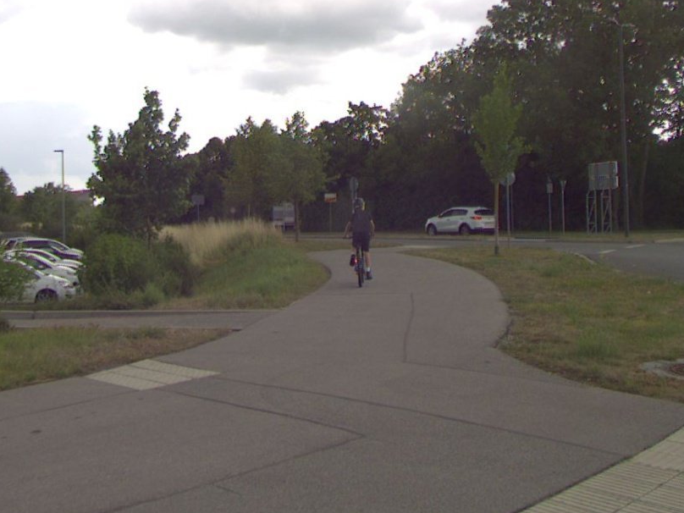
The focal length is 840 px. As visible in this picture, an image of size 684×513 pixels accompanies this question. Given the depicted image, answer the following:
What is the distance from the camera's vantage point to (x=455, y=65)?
251 feet

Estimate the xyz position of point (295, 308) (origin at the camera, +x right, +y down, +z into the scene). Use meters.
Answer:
(-0.69, 0.71, 12.11)

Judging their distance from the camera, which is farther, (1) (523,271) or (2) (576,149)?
(2) (576,149)

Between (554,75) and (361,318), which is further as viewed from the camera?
(554,75)

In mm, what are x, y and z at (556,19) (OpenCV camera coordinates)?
(11776, -12762, 47942)

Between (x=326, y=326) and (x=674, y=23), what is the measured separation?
39230 millimetres

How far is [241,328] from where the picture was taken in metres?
10.2

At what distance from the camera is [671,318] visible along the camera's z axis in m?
10.3

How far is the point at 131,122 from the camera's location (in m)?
22.8

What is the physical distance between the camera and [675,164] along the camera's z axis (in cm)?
4643

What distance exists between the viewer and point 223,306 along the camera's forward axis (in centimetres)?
1269

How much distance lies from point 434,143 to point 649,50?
573 inches

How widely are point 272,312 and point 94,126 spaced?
14542 mm

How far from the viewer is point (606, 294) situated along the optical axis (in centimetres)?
1333

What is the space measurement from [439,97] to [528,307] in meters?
56.1

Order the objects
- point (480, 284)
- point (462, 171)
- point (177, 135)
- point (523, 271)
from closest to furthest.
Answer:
point (480, 284), point (523, 271), point (177, 135), point (462, 171)

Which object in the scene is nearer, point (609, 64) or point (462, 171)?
point (609, 64)

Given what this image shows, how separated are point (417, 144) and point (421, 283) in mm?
50497

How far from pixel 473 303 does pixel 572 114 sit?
1523 inches

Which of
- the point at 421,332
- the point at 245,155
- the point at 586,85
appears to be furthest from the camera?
the point at 586,85

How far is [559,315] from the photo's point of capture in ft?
35.9

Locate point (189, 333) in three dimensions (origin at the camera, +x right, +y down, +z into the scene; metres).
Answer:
(-1.81, 0.87, 9.86)

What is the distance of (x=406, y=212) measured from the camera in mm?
63671
